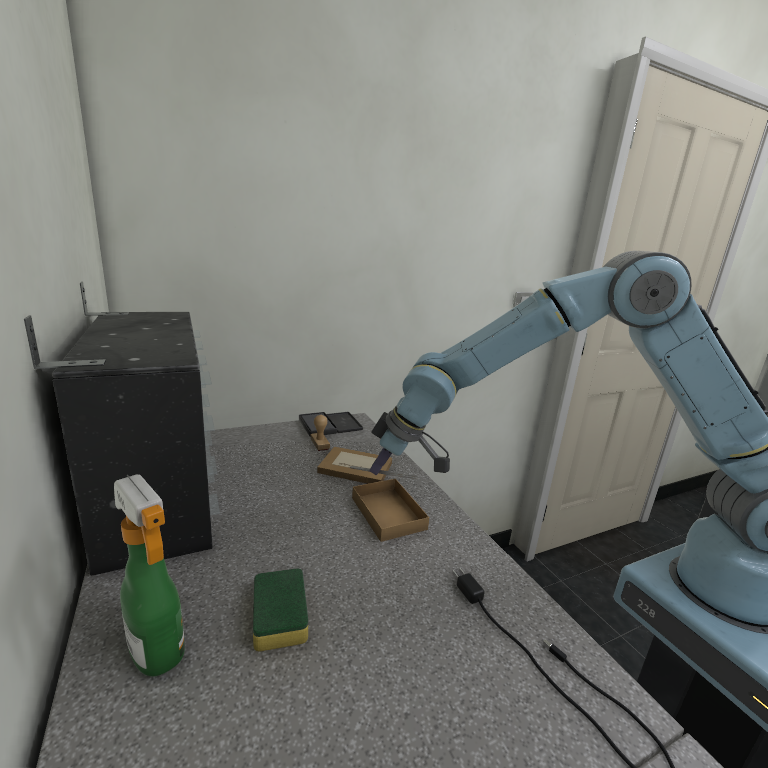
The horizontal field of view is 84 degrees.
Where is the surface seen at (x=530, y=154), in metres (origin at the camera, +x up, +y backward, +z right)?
(0.777, -1.424, 0.496)

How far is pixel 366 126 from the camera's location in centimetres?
117.3

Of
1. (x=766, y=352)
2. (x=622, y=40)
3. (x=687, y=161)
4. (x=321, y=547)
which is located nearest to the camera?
(x=321, y=547)

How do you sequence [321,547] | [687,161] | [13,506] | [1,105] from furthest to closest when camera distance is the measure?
1. [687,161]
2. [321,547]
3. [1,105]
4. [13,506]

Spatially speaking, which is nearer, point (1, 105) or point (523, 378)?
point (1, 105)

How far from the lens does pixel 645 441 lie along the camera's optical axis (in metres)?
2.130

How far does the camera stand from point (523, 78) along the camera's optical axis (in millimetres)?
1325

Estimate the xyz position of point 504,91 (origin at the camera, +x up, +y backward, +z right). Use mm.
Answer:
(912, -1312, 376)

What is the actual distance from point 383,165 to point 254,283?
20.07 inches

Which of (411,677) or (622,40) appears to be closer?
(411,677)

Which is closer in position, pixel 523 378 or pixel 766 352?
pixel 523 378

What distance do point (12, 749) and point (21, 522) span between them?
194 millimetres

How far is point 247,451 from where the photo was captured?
95.2 cm

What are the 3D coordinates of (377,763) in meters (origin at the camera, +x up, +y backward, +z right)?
(-0.365, -0.404, -0.006)

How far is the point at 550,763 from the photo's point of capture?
41.5cm

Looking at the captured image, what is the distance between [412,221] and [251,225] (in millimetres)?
492

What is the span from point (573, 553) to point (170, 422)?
82.01 inches

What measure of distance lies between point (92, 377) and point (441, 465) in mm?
511

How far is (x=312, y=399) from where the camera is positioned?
4.510 ft

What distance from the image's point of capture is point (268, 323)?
1.234 metres

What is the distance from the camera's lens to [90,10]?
2.859 ft

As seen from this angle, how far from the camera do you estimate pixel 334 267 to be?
4.147ft

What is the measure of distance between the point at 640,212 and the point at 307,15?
4.305 feet
